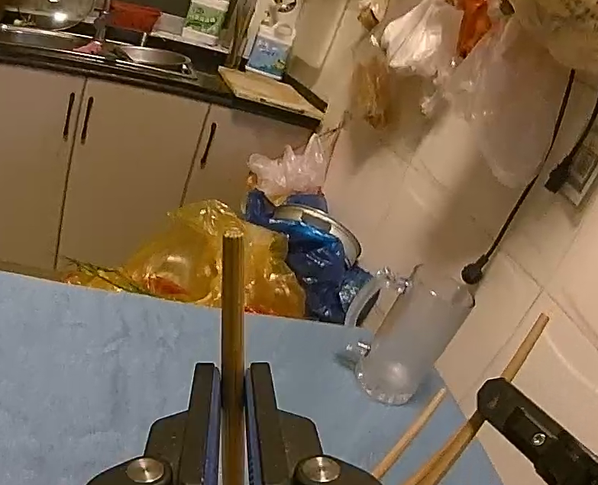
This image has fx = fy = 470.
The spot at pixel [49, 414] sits 0.327 m from the camera.
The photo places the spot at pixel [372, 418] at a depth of 0.489 m.
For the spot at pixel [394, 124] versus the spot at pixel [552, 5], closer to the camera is the spot at pixel [552, 5].
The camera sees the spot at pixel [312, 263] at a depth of 0.943 m.
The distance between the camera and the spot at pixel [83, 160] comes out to 1.262 m.
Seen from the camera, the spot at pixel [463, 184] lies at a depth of 0.820 m.
